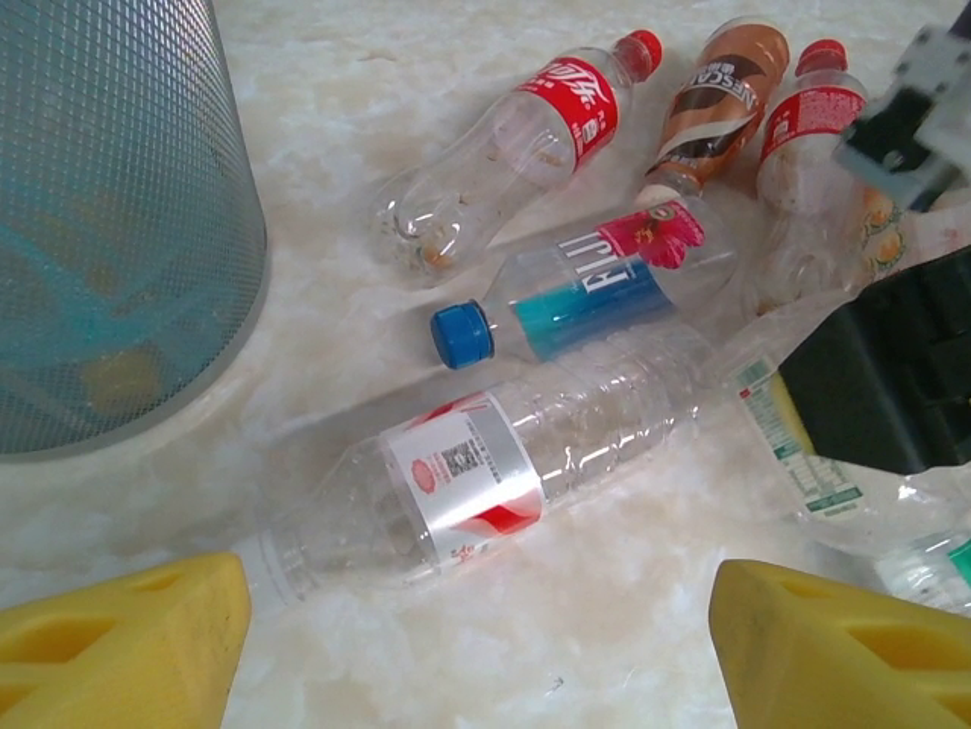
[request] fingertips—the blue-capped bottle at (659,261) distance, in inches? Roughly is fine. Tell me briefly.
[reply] It measures 9 in.
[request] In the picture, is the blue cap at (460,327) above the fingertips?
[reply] Yes.
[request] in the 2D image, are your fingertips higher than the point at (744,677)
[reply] Yes.
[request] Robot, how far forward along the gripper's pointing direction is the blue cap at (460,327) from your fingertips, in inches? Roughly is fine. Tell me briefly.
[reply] 8 in forward.
